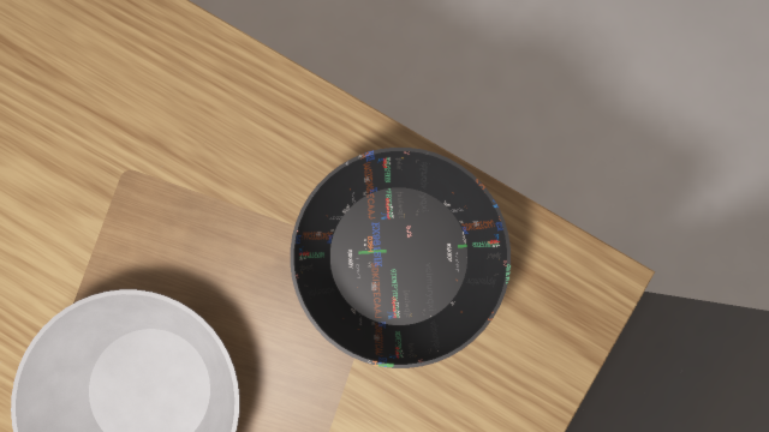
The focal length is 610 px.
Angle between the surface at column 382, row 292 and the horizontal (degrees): 0°
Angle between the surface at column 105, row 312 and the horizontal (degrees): 56°
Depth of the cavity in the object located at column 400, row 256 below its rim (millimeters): 85 mm
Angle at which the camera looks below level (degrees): 87°
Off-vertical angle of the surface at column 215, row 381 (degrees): 40°
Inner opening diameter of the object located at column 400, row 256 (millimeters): 211 mm
